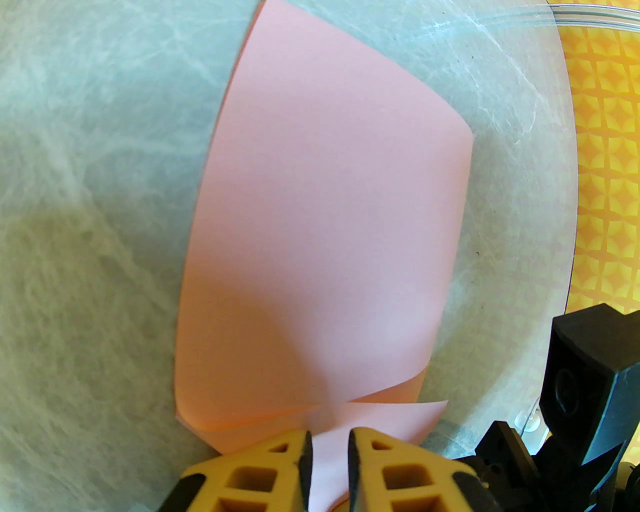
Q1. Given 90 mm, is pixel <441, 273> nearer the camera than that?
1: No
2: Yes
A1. 1

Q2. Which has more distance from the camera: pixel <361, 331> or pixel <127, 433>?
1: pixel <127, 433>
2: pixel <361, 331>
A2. 2

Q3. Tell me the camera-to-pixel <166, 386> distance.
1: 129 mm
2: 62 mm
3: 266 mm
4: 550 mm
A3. 2

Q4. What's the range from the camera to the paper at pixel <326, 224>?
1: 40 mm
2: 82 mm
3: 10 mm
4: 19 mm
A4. 2

